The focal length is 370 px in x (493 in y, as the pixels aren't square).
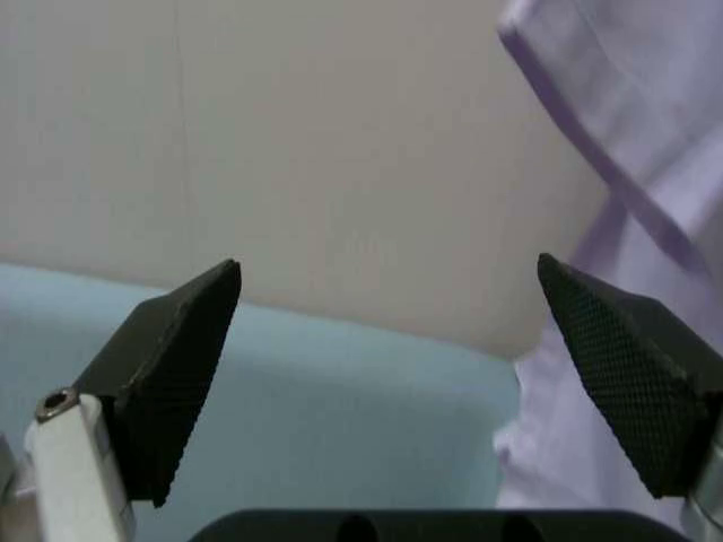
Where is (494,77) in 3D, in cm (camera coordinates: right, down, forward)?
(20.2, -21.7, 54.1)

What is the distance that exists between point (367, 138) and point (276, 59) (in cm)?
17.3

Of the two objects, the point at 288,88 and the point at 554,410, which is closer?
the point at 554,410

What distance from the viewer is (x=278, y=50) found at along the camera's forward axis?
57.8 centimetres

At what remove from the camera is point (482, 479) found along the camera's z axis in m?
0.548

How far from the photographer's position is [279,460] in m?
0.633

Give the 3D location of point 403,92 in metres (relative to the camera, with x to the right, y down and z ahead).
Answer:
(0.071, -0.208, 0.563)

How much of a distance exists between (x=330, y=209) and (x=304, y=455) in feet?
1.037

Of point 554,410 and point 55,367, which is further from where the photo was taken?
point 55,367

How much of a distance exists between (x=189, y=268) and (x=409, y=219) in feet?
1.426

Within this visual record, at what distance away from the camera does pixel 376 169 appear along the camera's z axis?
1.978 ft

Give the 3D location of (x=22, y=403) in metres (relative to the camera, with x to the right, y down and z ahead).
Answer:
(-0.666, 0.195, 0.723)

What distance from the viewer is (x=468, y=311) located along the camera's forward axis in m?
0.630

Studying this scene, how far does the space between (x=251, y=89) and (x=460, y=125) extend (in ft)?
1.119

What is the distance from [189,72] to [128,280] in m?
0.353

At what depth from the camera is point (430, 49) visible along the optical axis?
0.542m

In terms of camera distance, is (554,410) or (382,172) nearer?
(554,410)

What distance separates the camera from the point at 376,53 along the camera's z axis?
553 millimetres

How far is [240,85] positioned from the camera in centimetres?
60.4

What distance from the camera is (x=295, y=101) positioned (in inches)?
23.49

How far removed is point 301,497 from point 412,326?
29.5 centimetres
